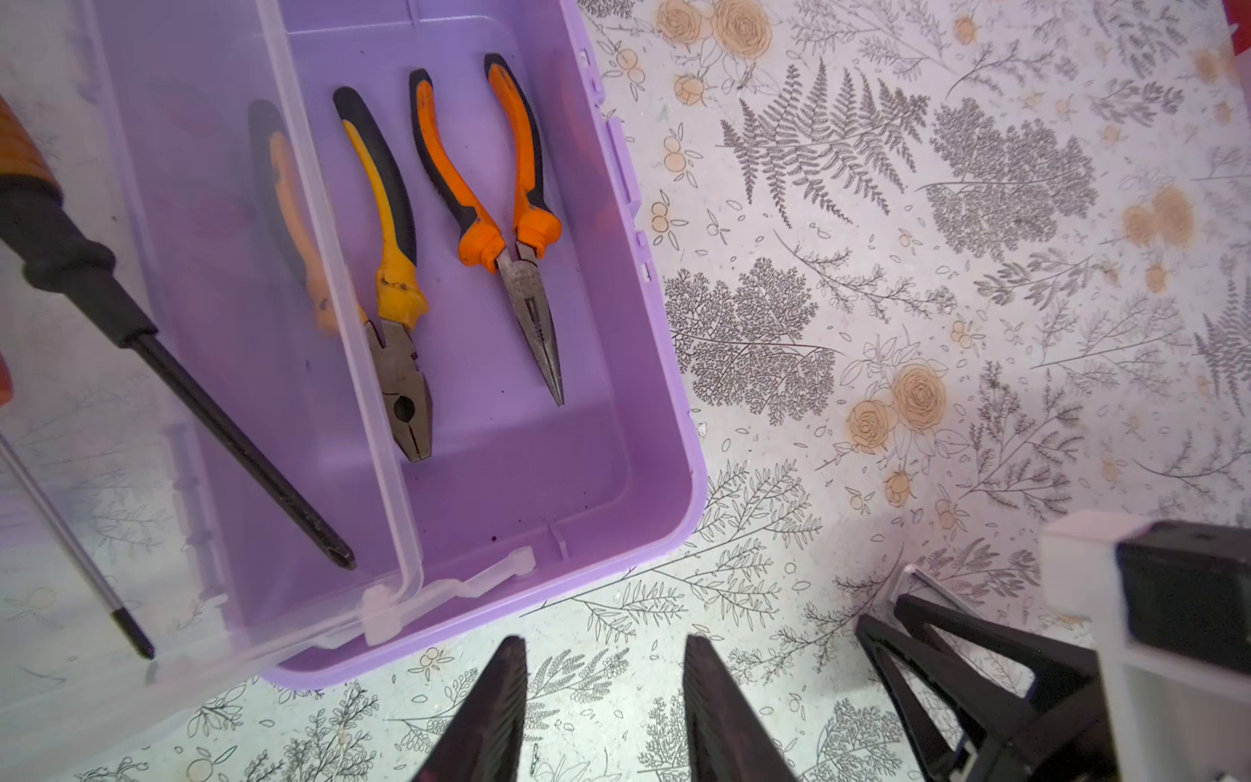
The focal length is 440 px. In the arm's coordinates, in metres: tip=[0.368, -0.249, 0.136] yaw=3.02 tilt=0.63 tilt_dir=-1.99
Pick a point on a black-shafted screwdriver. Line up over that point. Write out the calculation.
Black-shafted screwdriver: at (202, 406)
Where the gripper would land: (568, 594)
Gap right in the image ≈ -0.105 m
Gap up in the image ≈ 0.056 m
Image right, in the arm's axes = (cos(yaw), sin(yaw)) = (cos(3.02), sin(3.02)) = (-0.993, 0.121)
Image up, in the arm's axes = (-sin(yaw), cos(yaw)) = (-0.121, -0.993)
Move = gap right × image right + gap up × image up = -0.105 × (-0.993, 0.121) + 0.056 × (-0.121, -0.993) = (0.097, -0.068) m
New position = tip + move = (0.368, -0.249) + (0.097, -0.068) = (0.465, -0.317) m
Length of the move = √(0.097² + (-0.068)²) = 0.118 m
Lined up already (within 0.02 m)? 0.118 ≥ 0.02, so no
